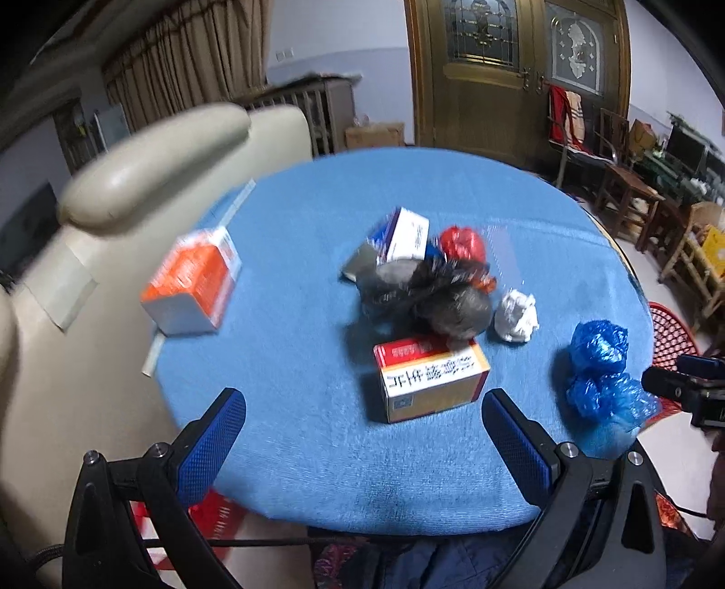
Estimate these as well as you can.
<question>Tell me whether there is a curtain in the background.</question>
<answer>Yes, there is</answer>
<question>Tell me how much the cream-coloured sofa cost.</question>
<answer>Can't tell from the photo</answer>
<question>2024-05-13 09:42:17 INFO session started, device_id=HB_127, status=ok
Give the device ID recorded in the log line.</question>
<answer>HB_127</answer>
<question>What's the range from the camera to the red-and-yellow medicine box located at column 431, row 378?</question>
<answer>Roughly 6.9 inches from the viewpoint.</answer>
<question>How much distance separates the camera from the spot at column 144, row 234?</question>
<answer>Approximately 14.9 inches.</answer>
<question>the depth at the spot located at column 406, row 236?</question>
<answer>Close to 10.3 inches.</answer>
<question>Could you estimate how far the white paper ball located at column 517, row 317 is from the camera?</question>
<answer>It's roughly 8.6 inches from the lens.</answer>
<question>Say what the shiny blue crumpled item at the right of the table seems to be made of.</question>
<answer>Thin plastic</answer>
